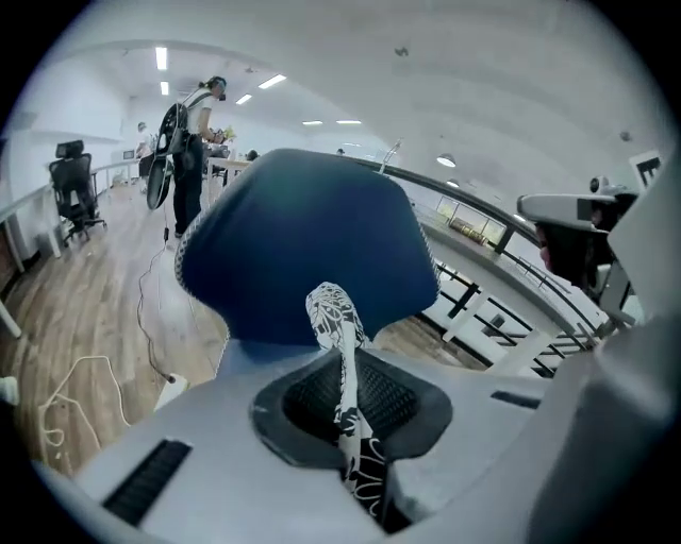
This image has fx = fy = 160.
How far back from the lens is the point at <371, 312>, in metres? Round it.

0.31 m

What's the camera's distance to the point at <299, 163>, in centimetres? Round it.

21 cm

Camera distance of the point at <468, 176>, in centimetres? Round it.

430 cm

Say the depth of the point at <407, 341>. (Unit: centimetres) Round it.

102 cm

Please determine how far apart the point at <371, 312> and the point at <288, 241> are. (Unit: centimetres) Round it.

21 cm

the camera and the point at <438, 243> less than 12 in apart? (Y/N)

N

